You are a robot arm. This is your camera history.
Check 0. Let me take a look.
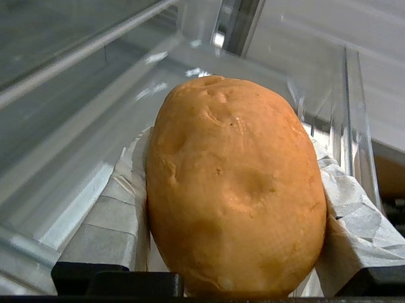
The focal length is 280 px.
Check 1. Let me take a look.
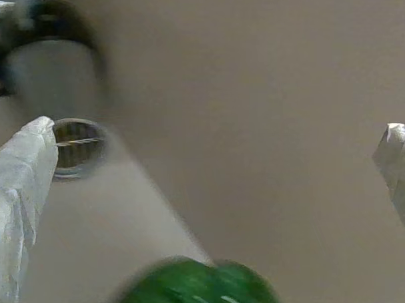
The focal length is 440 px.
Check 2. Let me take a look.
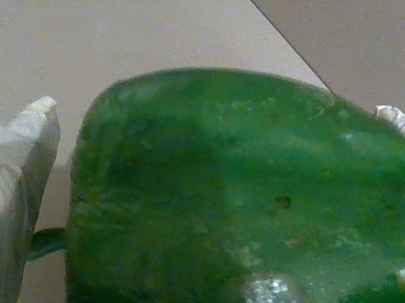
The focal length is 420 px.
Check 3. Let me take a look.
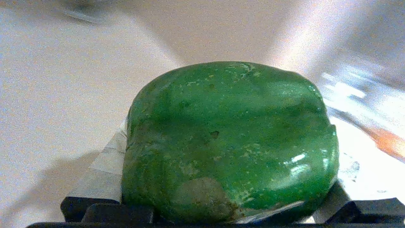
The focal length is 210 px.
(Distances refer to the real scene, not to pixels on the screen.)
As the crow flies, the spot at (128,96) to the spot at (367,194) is 0.224 m.
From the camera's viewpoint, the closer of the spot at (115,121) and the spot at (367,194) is the spot at (367,194).
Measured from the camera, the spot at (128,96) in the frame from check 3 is 0.237 m away.
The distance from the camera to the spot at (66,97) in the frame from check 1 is 0.306 m.
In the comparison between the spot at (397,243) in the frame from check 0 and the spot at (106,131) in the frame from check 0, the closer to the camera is the spot at (397,243) in the frame from check 0.
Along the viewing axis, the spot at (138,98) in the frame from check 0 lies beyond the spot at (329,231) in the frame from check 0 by 0.312 m.
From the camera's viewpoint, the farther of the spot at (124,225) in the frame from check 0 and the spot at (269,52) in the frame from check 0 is the spot at (269,52) in the frame from check 0.
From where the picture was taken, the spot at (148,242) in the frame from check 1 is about 0.297 m away.
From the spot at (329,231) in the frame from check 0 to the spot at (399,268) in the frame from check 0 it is 0.021 m.
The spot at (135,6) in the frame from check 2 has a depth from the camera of 0.236 m.
